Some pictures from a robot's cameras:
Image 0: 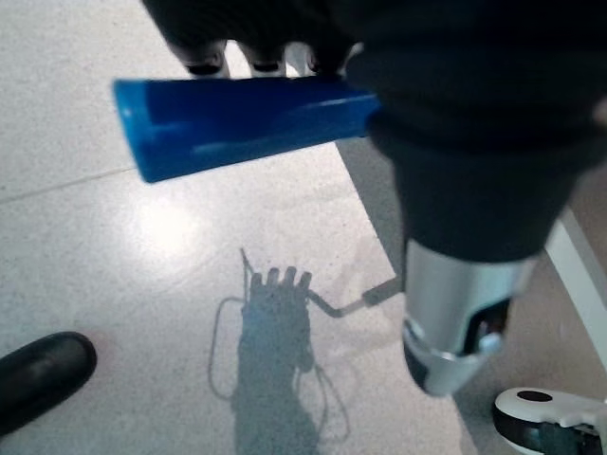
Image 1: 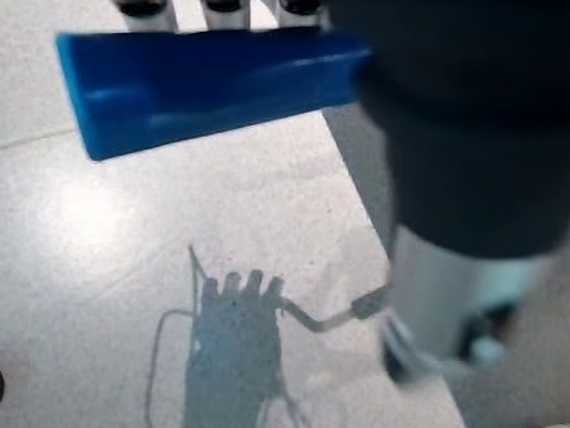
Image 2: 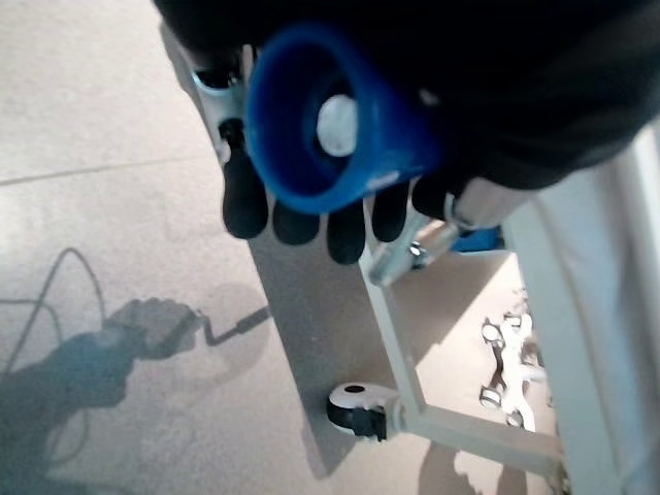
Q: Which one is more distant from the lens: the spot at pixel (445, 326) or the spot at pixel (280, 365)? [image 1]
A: It's the spot at pixel (280, 365).
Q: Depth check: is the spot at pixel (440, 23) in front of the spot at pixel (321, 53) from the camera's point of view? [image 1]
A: Yep.
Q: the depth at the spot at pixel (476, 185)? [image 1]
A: Somewhere near 8 cm.
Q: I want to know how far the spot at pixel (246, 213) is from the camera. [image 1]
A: Depth: 44 cm.
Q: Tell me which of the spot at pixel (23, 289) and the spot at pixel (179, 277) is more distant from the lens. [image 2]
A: It's the spot at pixel (179, 277).
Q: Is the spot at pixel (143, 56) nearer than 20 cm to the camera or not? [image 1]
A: Yep.
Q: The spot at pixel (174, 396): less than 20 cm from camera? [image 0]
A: Nope.
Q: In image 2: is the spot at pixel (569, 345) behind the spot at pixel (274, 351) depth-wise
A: Nope.
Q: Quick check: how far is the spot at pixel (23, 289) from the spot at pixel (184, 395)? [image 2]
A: Roughly 24 cm.
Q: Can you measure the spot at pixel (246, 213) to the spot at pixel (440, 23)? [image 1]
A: The distance is about 39 cm.
